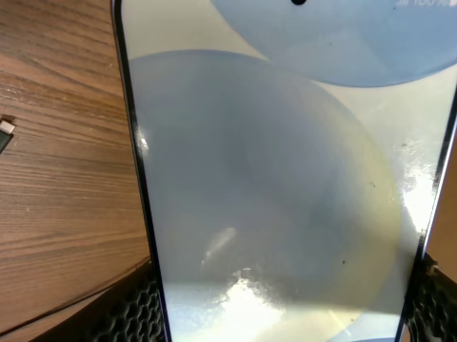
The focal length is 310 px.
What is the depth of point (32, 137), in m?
0.225
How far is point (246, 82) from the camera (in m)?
0.069
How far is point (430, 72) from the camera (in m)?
0.067
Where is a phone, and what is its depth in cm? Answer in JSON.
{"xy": [295, 94], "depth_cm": 7.0}
